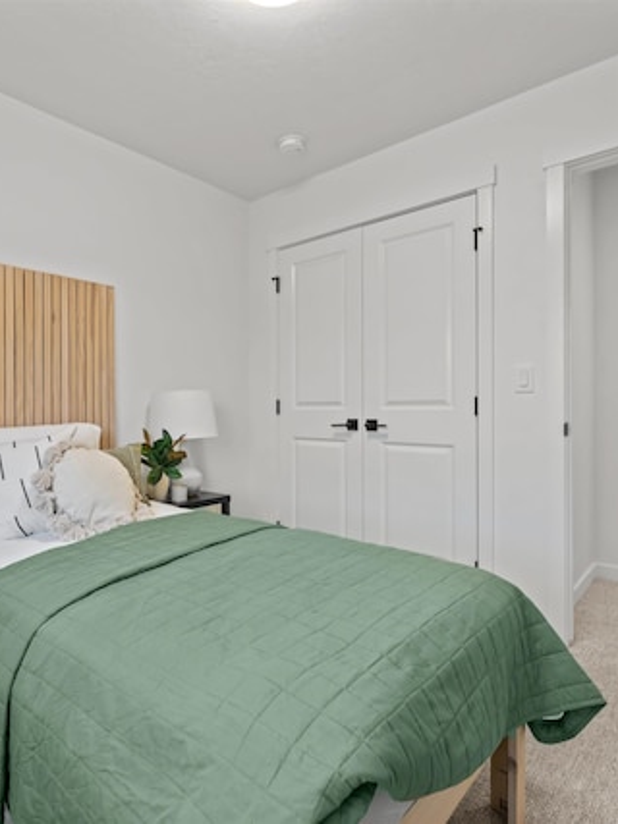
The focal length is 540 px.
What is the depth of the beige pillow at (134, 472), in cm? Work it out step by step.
Edges: (133, 444), (144, 501)
True size ≈ 28.2 cm
Size in the image = √((144 - 133)² + (501 - 444)²) = 58 px
Depth = focal length × true size / size in the image = 540 × 28.2 / 58 = 262.6 cm
